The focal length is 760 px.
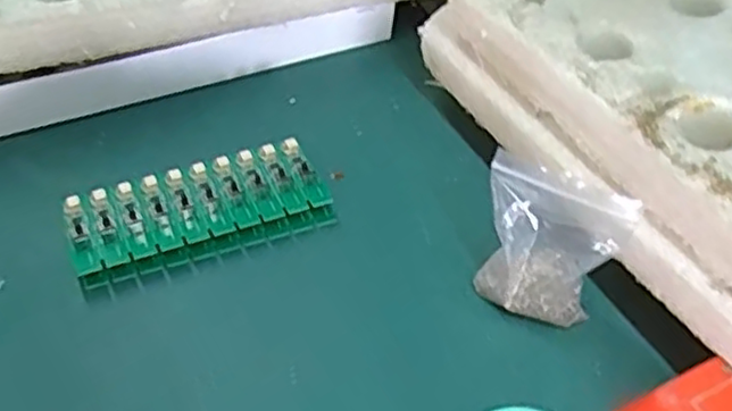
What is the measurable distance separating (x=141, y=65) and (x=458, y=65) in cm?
19.4

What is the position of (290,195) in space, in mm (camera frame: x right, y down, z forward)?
(-43, -5, 425)

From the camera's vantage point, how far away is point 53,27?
42.9cm

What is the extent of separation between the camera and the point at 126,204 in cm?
41.6

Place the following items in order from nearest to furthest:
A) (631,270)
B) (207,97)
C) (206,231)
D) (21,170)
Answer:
(631,270), (206,231), (21,170), (207,97)

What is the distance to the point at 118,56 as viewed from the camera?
1.493 feet

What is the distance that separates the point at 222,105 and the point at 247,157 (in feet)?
0.199

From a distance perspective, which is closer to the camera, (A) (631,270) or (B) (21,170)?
(A) (631,270)

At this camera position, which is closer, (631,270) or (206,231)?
(631,270)

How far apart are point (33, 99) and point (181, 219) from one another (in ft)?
0.419

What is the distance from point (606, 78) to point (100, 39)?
0.934 ft

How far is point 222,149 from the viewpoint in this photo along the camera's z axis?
0.449 m

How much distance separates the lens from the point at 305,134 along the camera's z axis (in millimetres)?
471

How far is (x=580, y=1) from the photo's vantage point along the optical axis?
0.411 m

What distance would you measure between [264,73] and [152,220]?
6.00 inches

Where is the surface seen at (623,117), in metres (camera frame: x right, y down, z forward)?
(0.116, -0.040, 0.341)

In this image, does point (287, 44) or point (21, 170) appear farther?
point (287, 44)

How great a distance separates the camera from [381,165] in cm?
46.5

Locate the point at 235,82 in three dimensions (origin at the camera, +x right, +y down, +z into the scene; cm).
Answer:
(-8.7, -8.3, 50.7)

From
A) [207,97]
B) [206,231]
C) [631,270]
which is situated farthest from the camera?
[207,97]

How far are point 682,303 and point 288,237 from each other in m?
0.206

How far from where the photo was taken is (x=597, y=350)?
380 millimetres

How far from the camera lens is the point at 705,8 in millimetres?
384
